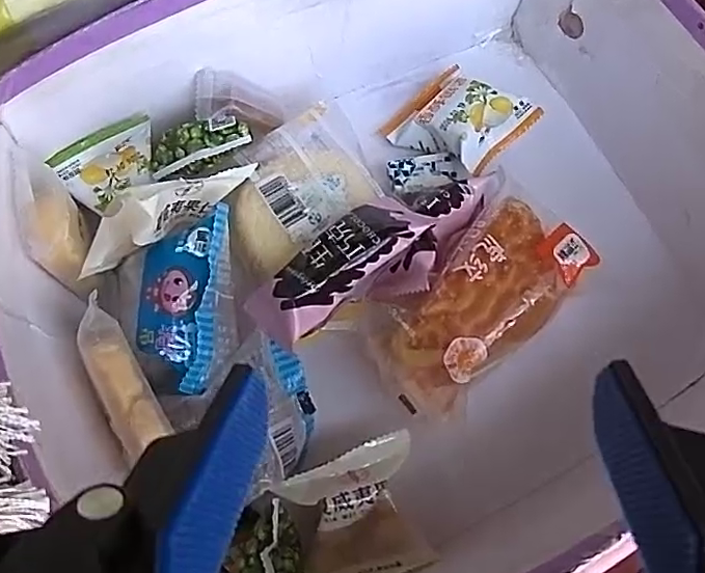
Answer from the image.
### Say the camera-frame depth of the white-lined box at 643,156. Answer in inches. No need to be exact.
The depth is 12 in.

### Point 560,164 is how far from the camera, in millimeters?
I'd estimate 345 mm.

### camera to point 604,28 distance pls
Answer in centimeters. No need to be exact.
30 cm or so.

